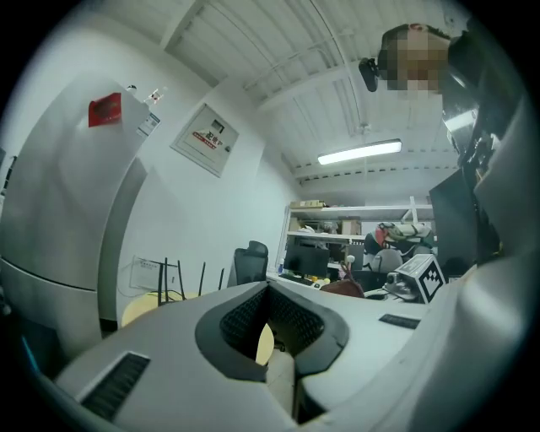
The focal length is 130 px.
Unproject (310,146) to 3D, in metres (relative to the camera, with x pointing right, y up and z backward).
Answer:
(0.742, 1.254, -2.040)

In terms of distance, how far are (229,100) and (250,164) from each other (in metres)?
0.77

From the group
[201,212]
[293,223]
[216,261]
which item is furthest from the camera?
[293,223]

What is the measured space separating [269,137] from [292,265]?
2.08 meters

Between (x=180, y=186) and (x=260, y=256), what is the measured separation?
3.565 feet

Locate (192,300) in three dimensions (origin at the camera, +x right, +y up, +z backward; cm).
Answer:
(-5.1, -5.7, -6.9)

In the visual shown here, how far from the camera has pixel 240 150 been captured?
123.8 centimetres

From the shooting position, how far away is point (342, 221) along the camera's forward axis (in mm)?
2013

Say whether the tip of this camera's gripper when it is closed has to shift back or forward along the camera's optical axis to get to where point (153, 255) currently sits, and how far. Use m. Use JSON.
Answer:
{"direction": "forward", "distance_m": 0.545}

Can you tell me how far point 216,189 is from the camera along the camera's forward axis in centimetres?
104.2

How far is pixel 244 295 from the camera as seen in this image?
0.268 feet

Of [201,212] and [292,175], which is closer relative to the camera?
[201,212]

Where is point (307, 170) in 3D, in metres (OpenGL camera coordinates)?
(0.812, 0.974, -2.552)

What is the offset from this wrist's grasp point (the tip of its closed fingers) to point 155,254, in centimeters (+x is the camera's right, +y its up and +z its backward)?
(-76.2, -19.8, -55.4)

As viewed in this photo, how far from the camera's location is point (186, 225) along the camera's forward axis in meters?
0.85

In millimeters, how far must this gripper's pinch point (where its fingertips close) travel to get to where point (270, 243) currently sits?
1934

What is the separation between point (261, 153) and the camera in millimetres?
1505

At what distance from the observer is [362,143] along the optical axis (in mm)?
1631

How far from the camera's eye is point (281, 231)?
226.7 centimetres

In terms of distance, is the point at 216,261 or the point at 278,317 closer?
the point at 278,317

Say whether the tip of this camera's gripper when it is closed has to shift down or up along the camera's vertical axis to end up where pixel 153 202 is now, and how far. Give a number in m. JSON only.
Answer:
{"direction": "up", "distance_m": 0.149}

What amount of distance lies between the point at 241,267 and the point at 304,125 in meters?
2.12

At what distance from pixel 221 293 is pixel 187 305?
2.8 cm

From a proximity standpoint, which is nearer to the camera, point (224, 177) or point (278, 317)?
point (278, 317)

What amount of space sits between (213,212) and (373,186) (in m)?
2.86

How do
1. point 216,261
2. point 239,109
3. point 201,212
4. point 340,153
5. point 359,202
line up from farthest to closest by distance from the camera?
point 359,202, point 340,153, point 239,109, point 216,261, point 201,212

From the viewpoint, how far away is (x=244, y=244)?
1297 mm
